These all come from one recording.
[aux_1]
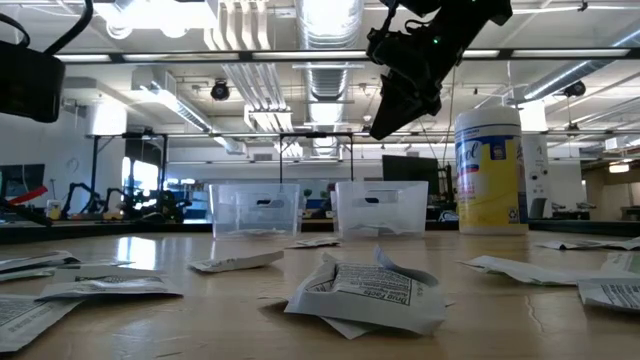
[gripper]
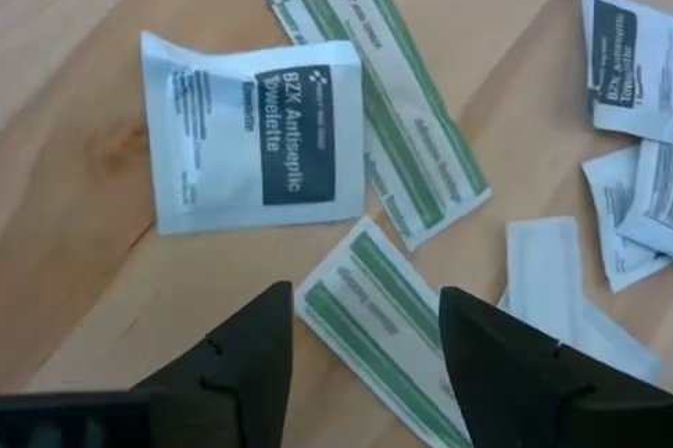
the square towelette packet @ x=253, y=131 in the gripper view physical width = 0.056 m
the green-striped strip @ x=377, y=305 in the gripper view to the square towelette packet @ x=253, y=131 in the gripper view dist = 0.062 m
